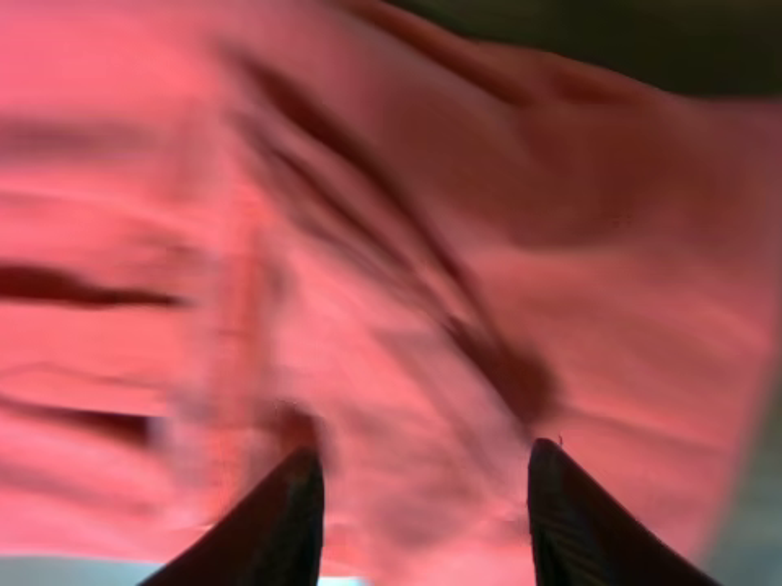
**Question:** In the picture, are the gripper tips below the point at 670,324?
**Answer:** yes

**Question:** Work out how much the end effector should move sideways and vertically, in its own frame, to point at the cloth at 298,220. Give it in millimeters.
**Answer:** left by 36 mm / up by 26 mm

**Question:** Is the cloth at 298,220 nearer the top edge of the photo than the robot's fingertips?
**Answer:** yes

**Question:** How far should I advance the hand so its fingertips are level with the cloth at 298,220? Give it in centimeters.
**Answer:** 7.5 cm

